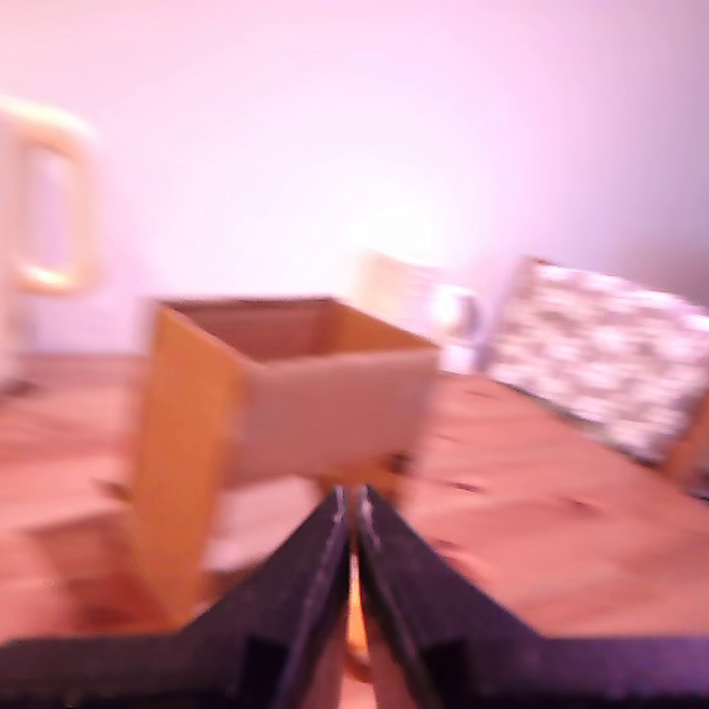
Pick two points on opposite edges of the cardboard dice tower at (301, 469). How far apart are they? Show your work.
Physical size ≈ 17.0 cm
Edges: (136, 450), (397, 480)
Size in the image = √((397 - 136)² + (480 - 450)²) = 263 px
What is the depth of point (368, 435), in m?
0.393
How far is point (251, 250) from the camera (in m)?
0.784
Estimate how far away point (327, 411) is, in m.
0.362
